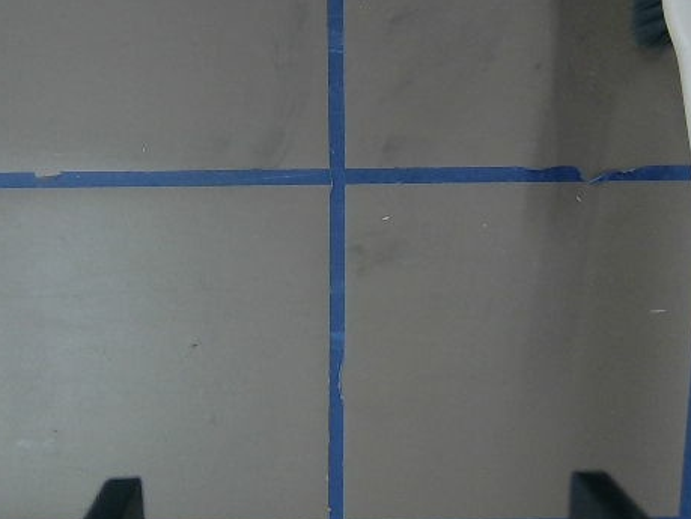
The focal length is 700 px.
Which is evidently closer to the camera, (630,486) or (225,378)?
(225,378)

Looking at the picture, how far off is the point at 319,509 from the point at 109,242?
22.9 centimetres

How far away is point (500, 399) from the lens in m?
0.473

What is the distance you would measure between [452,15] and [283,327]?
22.3 cm

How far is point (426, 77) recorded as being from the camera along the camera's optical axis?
1.415 ft

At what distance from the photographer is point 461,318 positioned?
0.462m

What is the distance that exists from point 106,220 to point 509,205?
258 millimetres

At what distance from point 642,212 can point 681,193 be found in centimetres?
2.7

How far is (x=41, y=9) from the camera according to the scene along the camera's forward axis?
40.9 centimetres

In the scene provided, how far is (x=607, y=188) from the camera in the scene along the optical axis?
1.480 feet

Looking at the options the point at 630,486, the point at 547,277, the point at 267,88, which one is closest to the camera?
the point at 267,88

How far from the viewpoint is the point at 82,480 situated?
0.469 m

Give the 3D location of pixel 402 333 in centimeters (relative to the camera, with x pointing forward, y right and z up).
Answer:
(46.1, 3.7, -4.8)

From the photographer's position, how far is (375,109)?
43.3 centimetres

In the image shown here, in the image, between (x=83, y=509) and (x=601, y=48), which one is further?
(x=83, y=509)

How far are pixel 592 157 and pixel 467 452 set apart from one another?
0.211 meters

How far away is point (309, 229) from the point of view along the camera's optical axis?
445 mm

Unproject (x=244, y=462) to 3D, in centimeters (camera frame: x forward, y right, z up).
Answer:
(47.2, -6.8, -13.7)

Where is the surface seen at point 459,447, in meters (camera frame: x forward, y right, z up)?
(0.478, 0.077, -0.126)

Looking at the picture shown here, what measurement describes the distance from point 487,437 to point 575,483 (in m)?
0.341

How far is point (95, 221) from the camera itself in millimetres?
436

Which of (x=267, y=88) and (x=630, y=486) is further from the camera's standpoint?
(x=630, y=486)

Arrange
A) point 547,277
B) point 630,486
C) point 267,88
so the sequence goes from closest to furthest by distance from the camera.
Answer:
point 267,88
point 547,277
point 630,486
